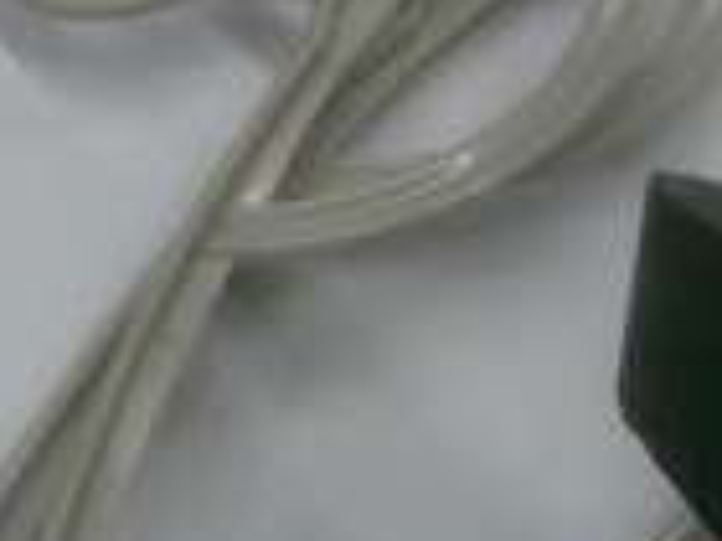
### Tell me the distance from the viewpoint to pixel [219, 435]. Give it in inches. Return JSON.
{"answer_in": 7.2}

### Between pixel [219, 110] and pixel [162, 177], what's the distance? Give it in inches. Return JSON.
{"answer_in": 0.7}

### Quick one: depth of pixel [538, 486]? Give it in inches. Return JSON.
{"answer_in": 7.1}

### Which is nearest the camera out of pixel [162, 177] and pixel [549, 533]? Return JSON.
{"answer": "pixel [549, 533]"}

### How far is pixel [549, 533] from pixel [538, 486]? Give it in inches. Return JSON.
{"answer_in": 0.3}

